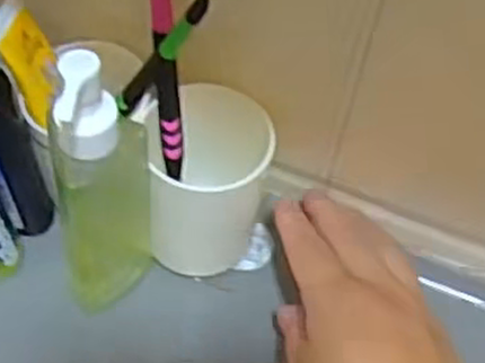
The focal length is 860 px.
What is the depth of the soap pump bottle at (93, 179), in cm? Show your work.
Edge pixels: (84, 47), (110, 305)
Real span ~ 12.5 cm
Apparent span = sqrt((110 - 84)**2 + (305 - 47)**2) = 259 px
Distance from the camera = focal length * real span / apparent span = 860 * 12.5 / 259 = 41.5 cm
